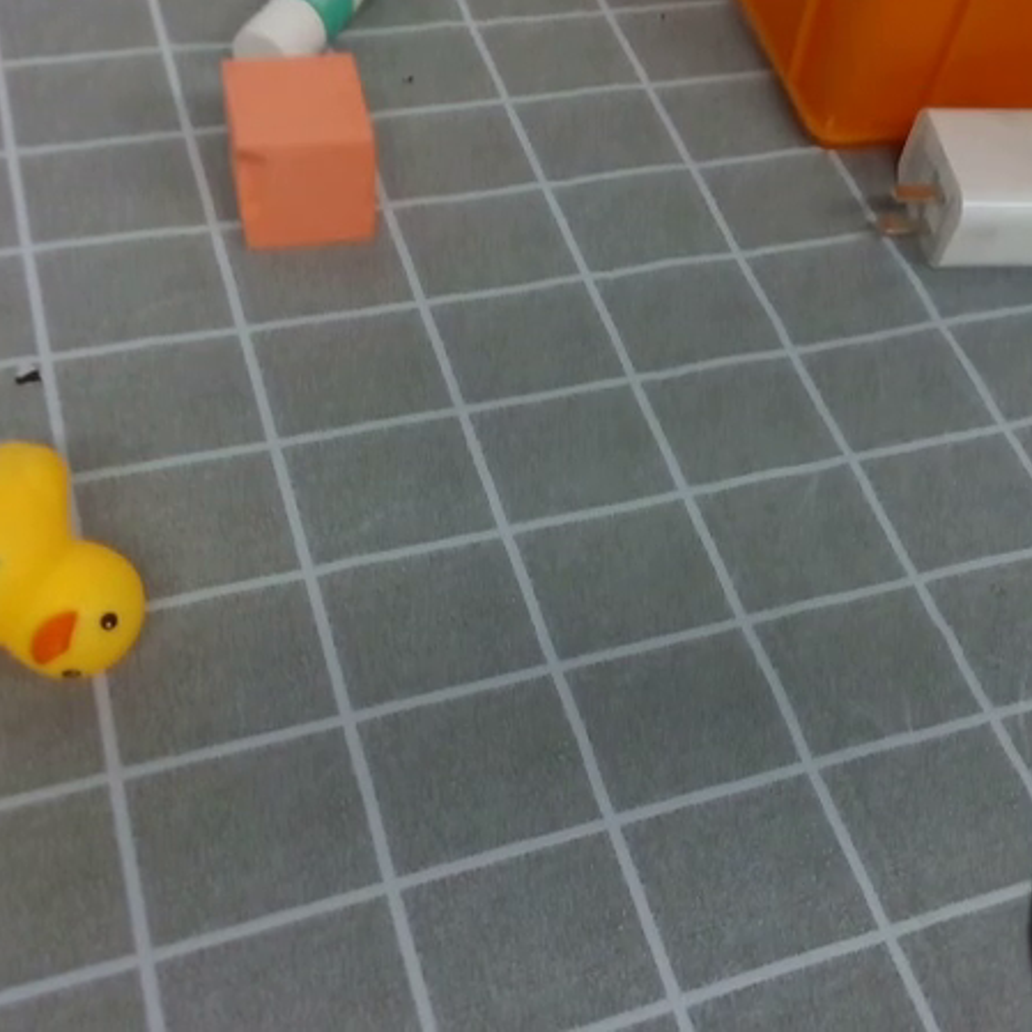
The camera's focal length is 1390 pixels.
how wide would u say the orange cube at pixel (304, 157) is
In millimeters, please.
Probably around 36 millimeters.
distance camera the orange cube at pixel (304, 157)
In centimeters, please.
The orange cube at pixel (304, 157) sits about 37.0 centimeters away.
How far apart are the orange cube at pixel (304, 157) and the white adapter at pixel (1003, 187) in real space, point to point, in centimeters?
Straight line: 20.2 centimeters.
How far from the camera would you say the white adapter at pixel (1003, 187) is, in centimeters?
Maybe 41.4 centimeters.
